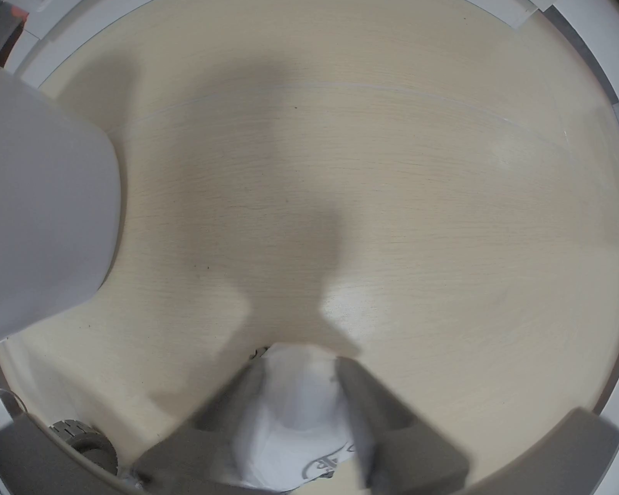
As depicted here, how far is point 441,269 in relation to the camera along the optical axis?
127 millimetres

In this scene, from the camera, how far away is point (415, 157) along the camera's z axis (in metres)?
0.125

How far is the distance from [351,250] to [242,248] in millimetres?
69

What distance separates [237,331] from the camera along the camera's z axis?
0.399 ft

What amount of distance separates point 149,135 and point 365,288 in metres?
0.199

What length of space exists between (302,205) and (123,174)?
15.0 cm

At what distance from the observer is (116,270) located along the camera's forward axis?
0.118 metres

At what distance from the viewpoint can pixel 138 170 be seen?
11.8cm

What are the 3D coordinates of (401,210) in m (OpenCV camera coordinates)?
(0.061, -0.025, 0.126)

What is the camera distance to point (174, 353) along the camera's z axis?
11.9 cm

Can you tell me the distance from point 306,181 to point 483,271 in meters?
0.153

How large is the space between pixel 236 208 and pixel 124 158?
11.7cm

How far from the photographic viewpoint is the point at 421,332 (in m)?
0.127

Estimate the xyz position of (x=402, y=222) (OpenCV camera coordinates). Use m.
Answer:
(0.062, -0.017, 0.126)

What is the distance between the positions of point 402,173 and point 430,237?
1.86 inches

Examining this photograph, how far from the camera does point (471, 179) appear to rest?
0.127 meters

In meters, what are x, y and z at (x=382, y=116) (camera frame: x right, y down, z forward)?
(0.052, -0.092, 0.124)

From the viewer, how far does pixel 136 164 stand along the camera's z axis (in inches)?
4.63
